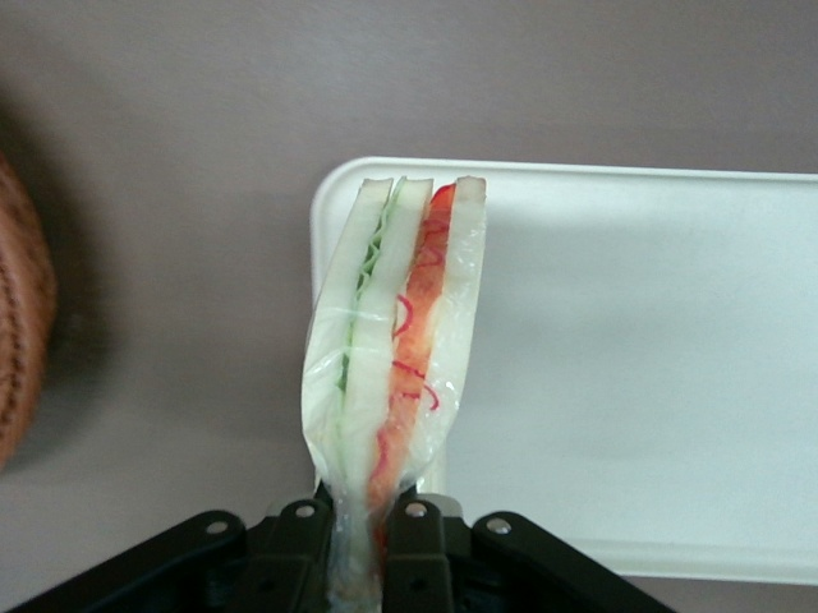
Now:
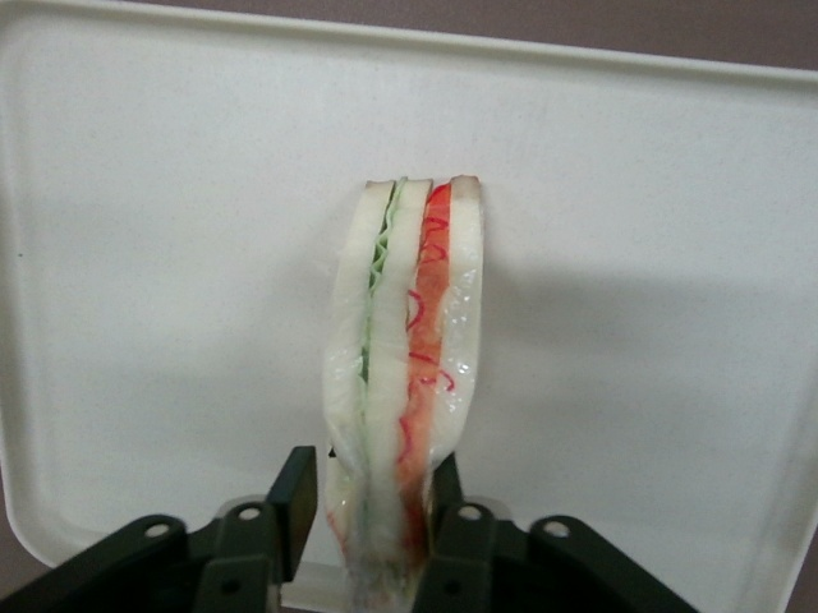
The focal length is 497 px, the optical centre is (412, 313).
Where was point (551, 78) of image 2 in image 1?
[752, 186]
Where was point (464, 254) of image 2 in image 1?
moved
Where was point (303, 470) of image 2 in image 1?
on the gripper
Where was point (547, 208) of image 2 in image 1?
[743, 276]
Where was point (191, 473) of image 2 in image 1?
[459, 481]
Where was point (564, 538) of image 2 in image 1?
on the gripper
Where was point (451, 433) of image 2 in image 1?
moved
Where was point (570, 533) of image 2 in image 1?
on the gripper
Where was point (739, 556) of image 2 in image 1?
out of view
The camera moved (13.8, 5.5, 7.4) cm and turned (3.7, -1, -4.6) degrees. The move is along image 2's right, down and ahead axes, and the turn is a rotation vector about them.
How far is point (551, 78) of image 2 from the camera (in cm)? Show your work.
Match in image 1: (752, 186)
Lens distortion: small
With the camera's turn undone = (752, 186) rotated by (-3.7, 1, 4.6) degrees = (768, 246)
Parallax in x = 768 - 551 = 217 px
Pixels from centre = 768 - 412 = 356 px
Depth = (focal length * move right - pixels from centre * move ahead) / parallax = (497 * 13.8 - 356 * 7.4) / 217 = (6858.6 - 2634.4) / 217 = 4224.2 / 217 = 19.5 cm
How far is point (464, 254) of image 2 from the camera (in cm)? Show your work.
Match in image 1: it moved, so can't triangulate
Depth by eye: about 16.4 cm
